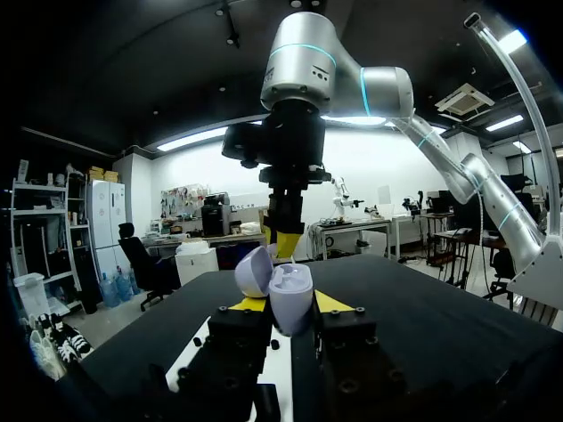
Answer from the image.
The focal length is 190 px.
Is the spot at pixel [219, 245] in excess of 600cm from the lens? Nope
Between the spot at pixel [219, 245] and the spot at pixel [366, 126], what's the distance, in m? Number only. 3.349
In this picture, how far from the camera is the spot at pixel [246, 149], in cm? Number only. 17.8
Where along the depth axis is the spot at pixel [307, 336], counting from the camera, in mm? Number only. 237
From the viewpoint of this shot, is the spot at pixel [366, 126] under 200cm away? Nope
